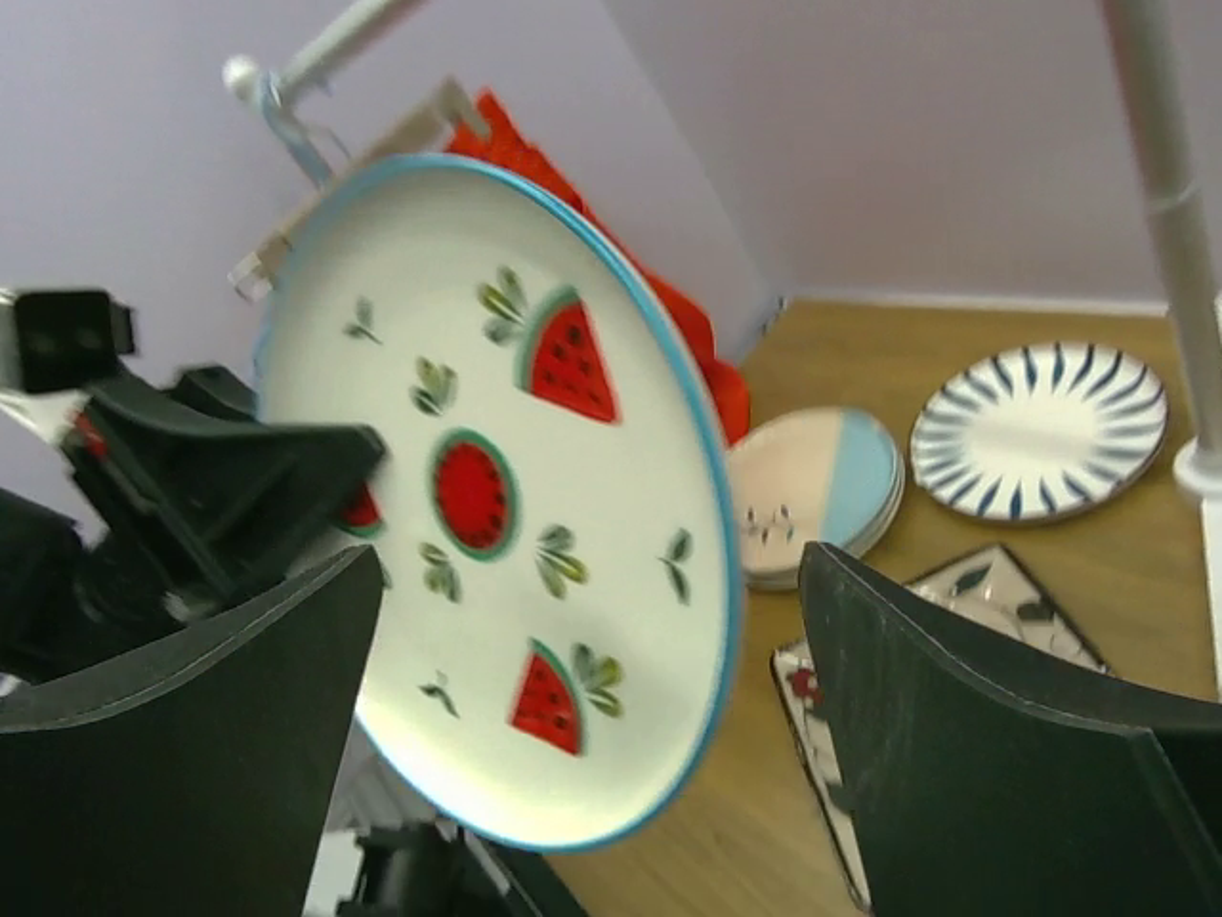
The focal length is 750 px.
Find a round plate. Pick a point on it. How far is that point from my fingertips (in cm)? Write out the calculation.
Where the fingertips would meet: pixel (585, 561), depth ≈ 14.9 cm
Round plate: pixel (545, 514), depth ≈ 20.9 cm
Forward = object depth - fingertip depth = 20.9 - 14.9 = 6.0 cm
Right of the fingertips ≈ -1.4 cm
Down from the fingertips ≈ -0.5 cm
Straight-line distance = √(forward² + right² + down²) = √(6.0² + (-1.4)² + (-0.5)²) = 6.2 cm
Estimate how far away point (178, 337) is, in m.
0.654
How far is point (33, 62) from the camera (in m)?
0.575
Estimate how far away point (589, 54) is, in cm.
83.3
